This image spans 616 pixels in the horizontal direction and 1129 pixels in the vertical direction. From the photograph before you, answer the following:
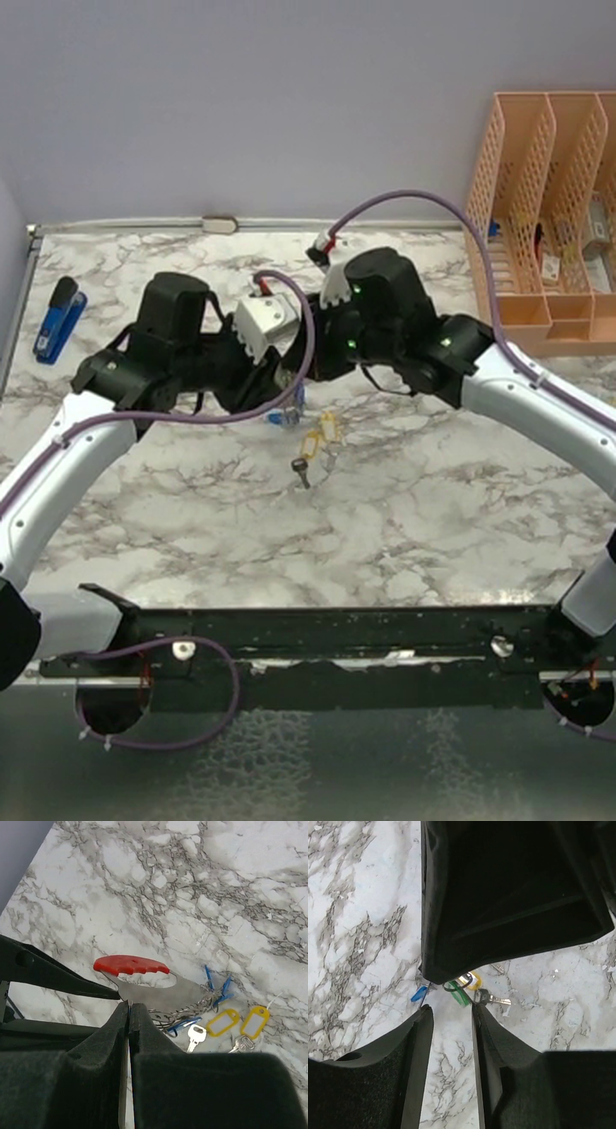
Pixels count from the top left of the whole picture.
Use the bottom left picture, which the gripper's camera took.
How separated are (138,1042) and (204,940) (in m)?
0.298

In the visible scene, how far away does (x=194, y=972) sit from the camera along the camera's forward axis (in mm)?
366

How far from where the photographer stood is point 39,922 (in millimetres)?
497

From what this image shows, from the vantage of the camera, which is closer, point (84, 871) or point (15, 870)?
point (84, 871)

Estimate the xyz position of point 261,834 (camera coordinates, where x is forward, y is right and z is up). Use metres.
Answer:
(0.349, 0.147, 0.192)

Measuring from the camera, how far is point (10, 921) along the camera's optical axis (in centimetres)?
53.1

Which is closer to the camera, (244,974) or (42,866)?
(244,974)

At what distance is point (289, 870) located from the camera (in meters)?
0.331

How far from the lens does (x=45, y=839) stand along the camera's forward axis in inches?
20.20

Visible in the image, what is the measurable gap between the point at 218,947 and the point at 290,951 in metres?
0.089

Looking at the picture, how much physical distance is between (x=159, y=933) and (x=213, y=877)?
4.40 inches

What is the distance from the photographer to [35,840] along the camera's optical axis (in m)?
0.536

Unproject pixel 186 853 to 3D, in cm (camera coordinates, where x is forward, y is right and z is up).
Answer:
(38.8, 5.1, 18.6)

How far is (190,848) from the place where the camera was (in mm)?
387

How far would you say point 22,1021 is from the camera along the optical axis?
165mm

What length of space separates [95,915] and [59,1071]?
1.438 ft

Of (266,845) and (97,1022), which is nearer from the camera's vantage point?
(266,845)
